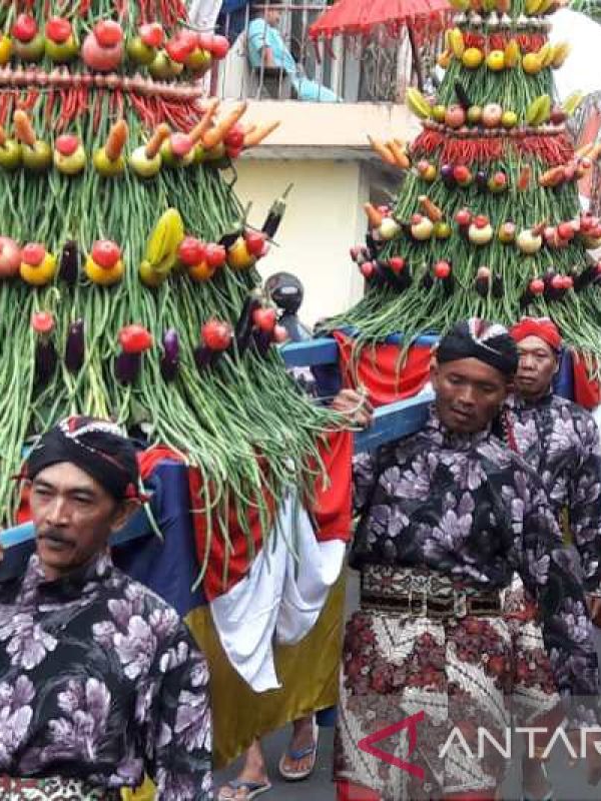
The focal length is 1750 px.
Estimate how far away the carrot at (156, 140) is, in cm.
443.8
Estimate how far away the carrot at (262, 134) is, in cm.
489.1
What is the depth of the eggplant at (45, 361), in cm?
430.1
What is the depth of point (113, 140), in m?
4.371
